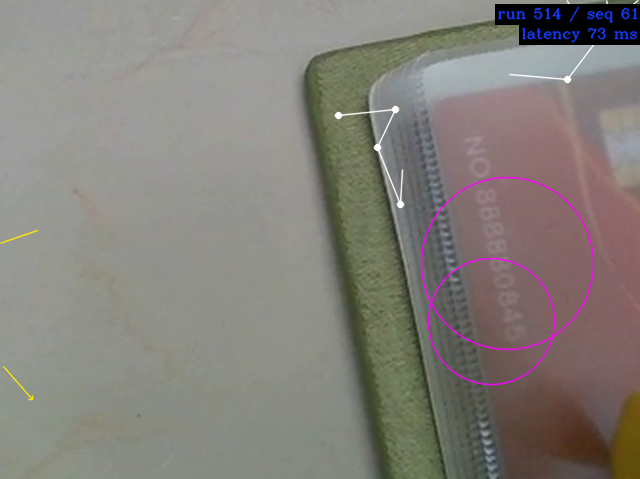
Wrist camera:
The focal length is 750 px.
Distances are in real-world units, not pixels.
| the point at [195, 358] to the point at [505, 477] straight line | 4.4 cm. |
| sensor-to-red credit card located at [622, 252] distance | 10.6 cm. |
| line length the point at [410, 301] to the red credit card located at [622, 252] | 2.9 cm. |
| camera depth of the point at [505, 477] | 10.4 cm. |
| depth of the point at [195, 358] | 10.5 cm. |
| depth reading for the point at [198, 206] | 10.6 cm. |
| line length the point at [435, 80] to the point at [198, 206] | 3.7 cm. |
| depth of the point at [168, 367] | 10.4 cm. |
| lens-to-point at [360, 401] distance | 10.9 cm. |
